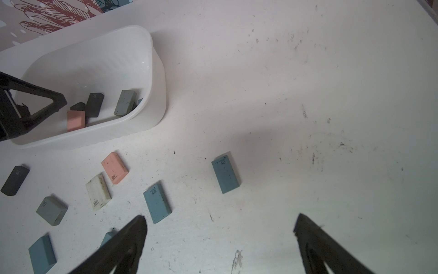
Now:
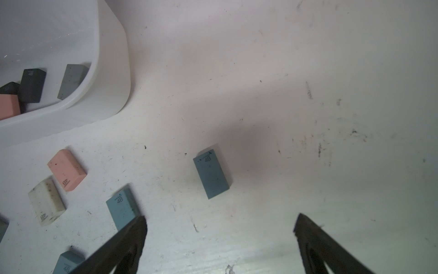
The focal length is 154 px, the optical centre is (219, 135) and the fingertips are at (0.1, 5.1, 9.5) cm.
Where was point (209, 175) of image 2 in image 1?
[223, 174]
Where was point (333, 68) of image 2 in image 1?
[324, 94]
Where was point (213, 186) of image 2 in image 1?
[227, 184]
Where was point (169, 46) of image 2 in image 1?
[195, 77]
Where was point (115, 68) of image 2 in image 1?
[159, 93]
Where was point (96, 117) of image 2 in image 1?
[140, 128]
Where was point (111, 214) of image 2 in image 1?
[146, 203]
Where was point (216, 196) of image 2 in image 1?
[229, 192]
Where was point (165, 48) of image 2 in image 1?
[192, 79]
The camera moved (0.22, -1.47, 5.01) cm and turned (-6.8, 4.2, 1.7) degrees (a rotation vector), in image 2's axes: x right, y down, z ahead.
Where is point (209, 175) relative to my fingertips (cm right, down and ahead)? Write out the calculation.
In image 1: (223, 174)
Lens distortion: small
Without the rotation = (223, 174) rotated by (6.8, -4.2, -1.7) degrees = (213, 155)
Shift in y = 155 - 175 = -20 px
Pixels from centre = 155 - 135 = 20 px
Depth = (focal length × move down - pixels from centre × move ahead) / shift = (154 × (-1.47) - 20 × 5.01) / (-20) = (-226.38 - 100.2) / (-20) = -326.58 / (-20) = 16.3 cm
Right of the camera ≈ -1.1 cm
Down from the camera ≈ 3.9 cm
Offset = (right, down, depth) - fingertips = (-1.1, 3.9, 16.3) - (0.1, 5.1, 9.5) = (-1.2, -1.2, 6.8) cm
Is that point where the fingertips would close? no
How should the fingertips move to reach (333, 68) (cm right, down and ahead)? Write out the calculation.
In image 1: (324, 94)
Lens distortion: small
Without the rotation = (324, 94) rotated by (6.8, -4.2, -1.7) degrees = (310, 73)
Shift in x = 310 - 333 = -23 px
Pixels from centre = 310 - 219 = 91 px
Depth = (focal length × move right - pixels from centre × move ahead) / shift = (154 × 0.22 - 91 × 5.01) / (-23) = (33.88 - 455.91) / (-23) = -422.03 / (-23) = 18.3 cm
Right of the camera ≈ 13.6 cm
Down from the camera ≈ -7.4 cm
Offset = (right, down, depth) - fingertips = (13.6, -7.4, 18.3) - (0.1, 5.1, 9.5) = (13.5, -12.5, 8.8) cm
Is that point where the fingertips would close? no
